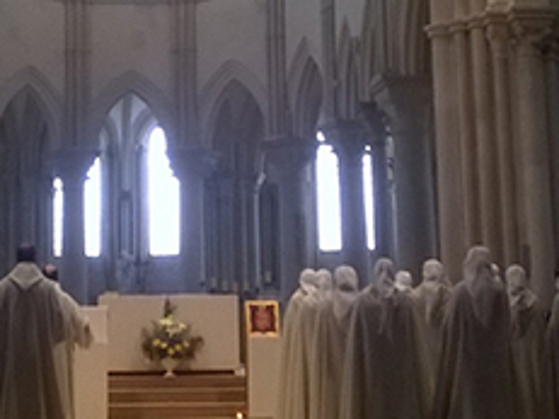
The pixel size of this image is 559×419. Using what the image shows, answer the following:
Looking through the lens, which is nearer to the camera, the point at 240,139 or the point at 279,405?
the point at 279,405

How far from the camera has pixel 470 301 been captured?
1289cm

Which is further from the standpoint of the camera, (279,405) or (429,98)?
(429,98)

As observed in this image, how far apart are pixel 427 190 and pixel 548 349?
12649mm

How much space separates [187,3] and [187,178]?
4.41 metres

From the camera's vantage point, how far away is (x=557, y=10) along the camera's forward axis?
763 inches

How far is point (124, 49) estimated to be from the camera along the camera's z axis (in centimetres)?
3423

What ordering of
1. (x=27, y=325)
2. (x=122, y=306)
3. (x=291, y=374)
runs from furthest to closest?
(x=122, y=306)
(x=291, y=374)
(x=27, y=325)

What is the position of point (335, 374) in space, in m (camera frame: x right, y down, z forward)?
(0.56, 1.67, 14.12)

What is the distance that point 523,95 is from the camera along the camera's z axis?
1935cm

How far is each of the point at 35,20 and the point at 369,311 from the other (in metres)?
22.2

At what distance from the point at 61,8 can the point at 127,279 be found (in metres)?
8.60

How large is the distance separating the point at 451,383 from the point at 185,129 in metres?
21.6

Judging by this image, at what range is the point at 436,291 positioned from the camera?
14098 mm

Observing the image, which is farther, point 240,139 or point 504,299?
point 240,139

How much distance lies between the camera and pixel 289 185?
109ft

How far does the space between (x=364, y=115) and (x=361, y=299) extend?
1467 centimetres

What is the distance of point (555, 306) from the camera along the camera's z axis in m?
13.0

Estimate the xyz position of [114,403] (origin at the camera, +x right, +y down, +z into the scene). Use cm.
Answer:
(-217, 255, 1807)

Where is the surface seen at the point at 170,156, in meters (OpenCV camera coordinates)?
(-2.76, -1.35, 34.59)

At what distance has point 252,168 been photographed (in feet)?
122

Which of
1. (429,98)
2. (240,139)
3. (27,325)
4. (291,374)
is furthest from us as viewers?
(240,139)

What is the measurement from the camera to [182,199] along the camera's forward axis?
35.0 meters
